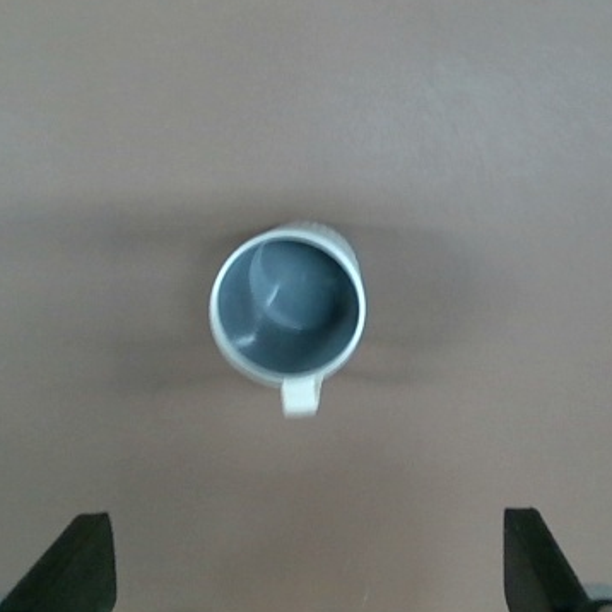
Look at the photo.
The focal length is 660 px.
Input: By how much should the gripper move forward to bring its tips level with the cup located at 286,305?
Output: Roughly 27.6 centimeters.
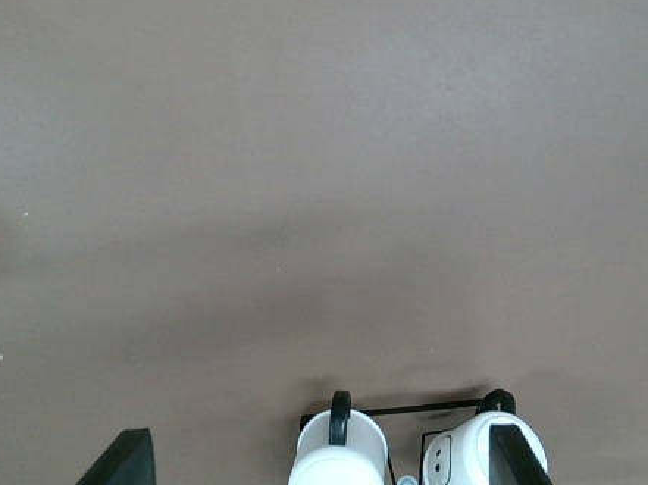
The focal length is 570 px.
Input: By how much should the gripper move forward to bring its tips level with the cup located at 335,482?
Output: Roughly 31.3 centimeters.
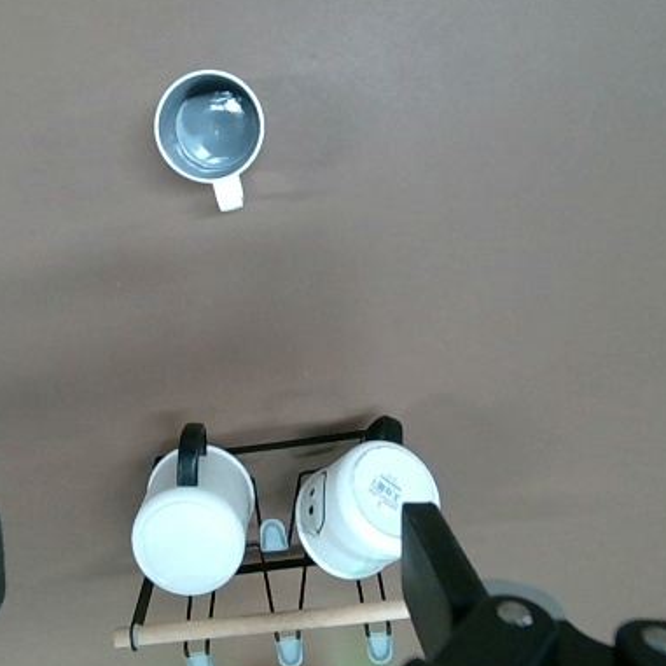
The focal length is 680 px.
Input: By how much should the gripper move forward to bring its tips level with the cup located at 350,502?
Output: Roughly 31.4 centimeters.
